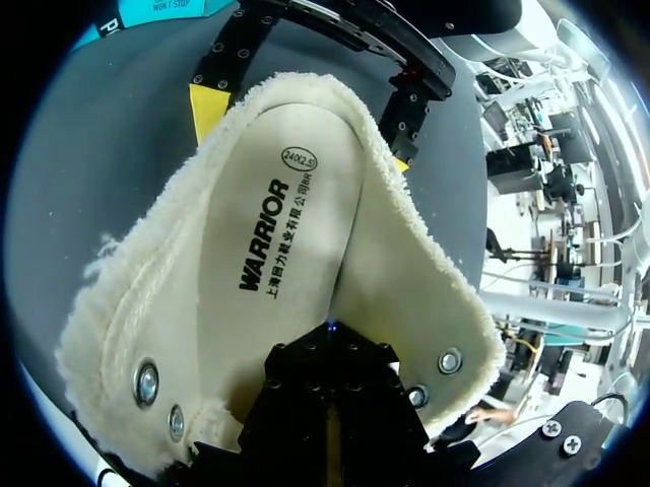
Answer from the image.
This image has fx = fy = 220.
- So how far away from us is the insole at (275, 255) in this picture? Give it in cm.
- 8.8 cm
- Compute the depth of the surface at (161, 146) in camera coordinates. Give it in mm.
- 83 mm
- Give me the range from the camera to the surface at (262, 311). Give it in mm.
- 88 mm
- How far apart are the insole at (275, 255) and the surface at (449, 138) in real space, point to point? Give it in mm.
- 213 mm
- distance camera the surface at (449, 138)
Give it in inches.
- 7.1 in
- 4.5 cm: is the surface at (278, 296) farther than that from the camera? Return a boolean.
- true
